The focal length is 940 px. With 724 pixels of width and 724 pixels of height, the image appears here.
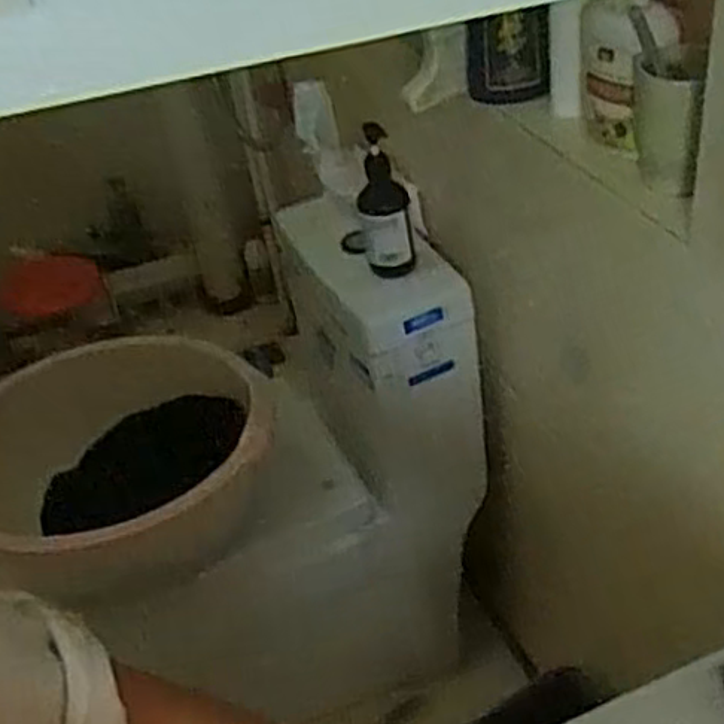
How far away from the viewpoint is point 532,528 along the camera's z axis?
1313 mm

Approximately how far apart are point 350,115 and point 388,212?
0.16 metres

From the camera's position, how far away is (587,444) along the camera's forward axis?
1.21 m

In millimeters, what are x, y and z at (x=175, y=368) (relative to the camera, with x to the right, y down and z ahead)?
(-243, 11, 1273)

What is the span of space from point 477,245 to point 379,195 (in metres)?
0.18

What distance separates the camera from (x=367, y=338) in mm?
1142

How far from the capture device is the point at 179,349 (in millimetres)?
1283

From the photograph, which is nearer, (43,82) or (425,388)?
(43,82)

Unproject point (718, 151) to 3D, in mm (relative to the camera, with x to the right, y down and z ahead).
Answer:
(281, -166, 721)

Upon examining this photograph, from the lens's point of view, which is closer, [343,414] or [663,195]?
[663,195]

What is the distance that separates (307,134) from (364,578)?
60.0cm

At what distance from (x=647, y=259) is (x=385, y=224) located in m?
0.34

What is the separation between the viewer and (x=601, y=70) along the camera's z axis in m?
0.83

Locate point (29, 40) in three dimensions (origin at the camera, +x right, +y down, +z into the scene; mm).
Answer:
(-78, -76, 240)

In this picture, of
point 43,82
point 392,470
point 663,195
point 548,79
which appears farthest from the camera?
point 392,470

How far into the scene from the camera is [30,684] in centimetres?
27.4

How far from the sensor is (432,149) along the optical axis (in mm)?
1123

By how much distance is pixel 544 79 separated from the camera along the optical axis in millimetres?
938

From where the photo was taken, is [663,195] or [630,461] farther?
[630,461]

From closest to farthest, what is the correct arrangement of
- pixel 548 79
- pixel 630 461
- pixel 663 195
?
pixel 663 195
pixel 548 79
pixel 630 461

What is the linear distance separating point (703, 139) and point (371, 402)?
59.7 cm

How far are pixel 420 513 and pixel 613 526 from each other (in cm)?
25.9

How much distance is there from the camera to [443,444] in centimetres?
122.4
